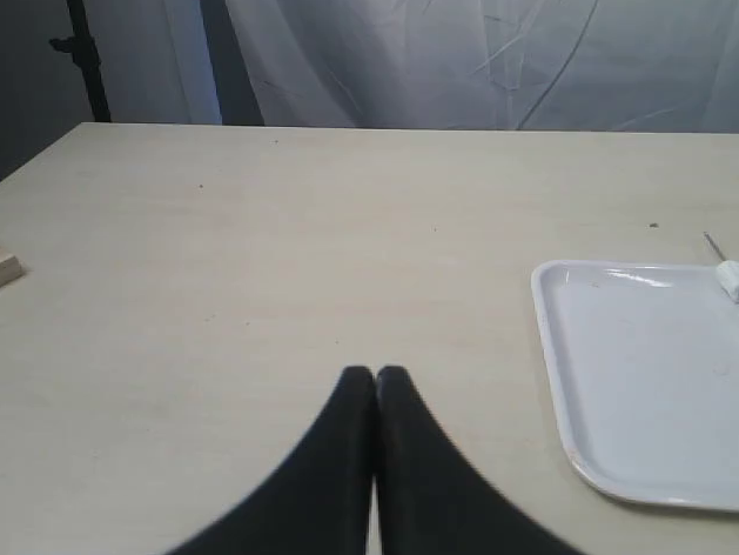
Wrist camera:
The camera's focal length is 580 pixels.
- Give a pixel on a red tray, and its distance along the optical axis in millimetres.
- Not visible
- Guess how far the surface at (188, 288) is from the lens.
- Approximately 425 mm
- is the tray behind the surface at (468, 73) depth-wise
Write 1 for yes and 0 for no.
- 0
- Answer this for the image: the surface at (427, 332) closer to the camera than the surface at (565, 432)? Write 1 for yes and 0 for no.
- 0
